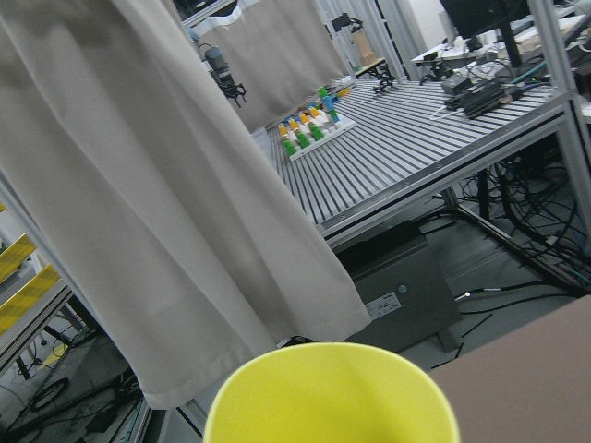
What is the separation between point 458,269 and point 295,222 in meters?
1.128

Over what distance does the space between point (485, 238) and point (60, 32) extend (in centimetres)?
171.7

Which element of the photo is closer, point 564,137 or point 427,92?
point 564,137

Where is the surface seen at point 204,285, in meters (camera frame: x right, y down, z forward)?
(-0.193, 0.132, 0.909)

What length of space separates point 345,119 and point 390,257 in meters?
0.769

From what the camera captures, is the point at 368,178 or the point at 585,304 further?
the point at 368,178

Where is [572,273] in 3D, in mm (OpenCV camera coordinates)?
(903, 164, 1391)

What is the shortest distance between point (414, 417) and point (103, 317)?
3.173 ft

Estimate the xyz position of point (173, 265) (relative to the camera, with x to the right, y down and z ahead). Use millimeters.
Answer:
(-291, 100, 1019)

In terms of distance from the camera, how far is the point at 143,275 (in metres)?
1.016

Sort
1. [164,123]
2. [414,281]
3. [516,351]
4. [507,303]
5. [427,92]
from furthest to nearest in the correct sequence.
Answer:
[427,92]
[507,303]
[414,281]
[164,123]
[516,351]

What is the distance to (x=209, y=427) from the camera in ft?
0.526

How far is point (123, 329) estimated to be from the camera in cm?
100.5

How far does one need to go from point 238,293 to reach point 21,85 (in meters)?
0.621

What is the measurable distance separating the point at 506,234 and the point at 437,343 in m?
0.629

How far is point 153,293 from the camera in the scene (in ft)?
3.370

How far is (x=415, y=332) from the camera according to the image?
1368 millimetres

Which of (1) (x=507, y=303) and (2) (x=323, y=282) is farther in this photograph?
(1) (x=507, y=303)

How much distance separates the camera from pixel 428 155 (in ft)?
3.296

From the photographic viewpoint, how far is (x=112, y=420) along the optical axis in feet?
7.158

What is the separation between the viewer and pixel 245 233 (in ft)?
3.282

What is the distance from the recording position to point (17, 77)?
863 millimetres

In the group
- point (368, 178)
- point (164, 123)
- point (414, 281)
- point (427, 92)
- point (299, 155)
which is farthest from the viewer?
point (299, 155)
